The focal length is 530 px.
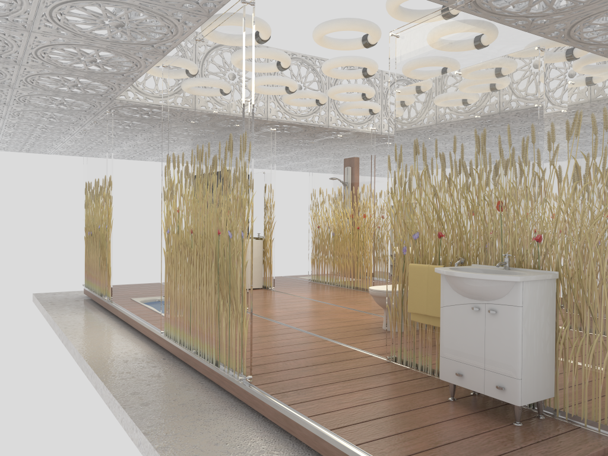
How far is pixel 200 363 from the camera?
424 cm

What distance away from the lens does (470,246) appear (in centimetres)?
347

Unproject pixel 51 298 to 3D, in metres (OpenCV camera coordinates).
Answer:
(-4.05, 1.14, 8.44)

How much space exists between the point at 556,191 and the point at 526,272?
1.59 ft

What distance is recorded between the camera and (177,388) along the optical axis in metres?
3.99

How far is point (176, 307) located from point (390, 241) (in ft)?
6.56

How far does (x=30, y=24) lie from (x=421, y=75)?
3.36 metres

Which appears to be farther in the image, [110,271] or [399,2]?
[110,271]

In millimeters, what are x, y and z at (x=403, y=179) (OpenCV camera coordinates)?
(759, -374, 4021)

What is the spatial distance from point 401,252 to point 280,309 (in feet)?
9.52

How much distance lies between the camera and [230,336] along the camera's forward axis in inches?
145

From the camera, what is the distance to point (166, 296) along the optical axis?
4.93m

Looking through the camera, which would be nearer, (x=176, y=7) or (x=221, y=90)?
(x=221, y=90)

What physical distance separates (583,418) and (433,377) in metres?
1.09

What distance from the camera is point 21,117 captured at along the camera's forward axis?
28.7 feet

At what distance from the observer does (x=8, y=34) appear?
4822mm

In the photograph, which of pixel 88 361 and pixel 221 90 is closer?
pixel 221 90

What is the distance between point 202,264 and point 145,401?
1079mm

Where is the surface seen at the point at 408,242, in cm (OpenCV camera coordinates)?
(79, 11, 397)

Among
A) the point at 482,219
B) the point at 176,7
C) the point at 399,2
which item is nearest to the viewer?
the point at 482,219

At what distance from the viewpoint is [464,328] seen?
3128 mm

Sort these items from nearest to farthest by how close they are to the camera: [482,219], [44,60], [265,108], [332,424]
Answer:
[332,424]
[482,219]
[44,60]
[265,108]

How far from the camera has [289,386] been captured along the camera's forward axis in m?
3.51
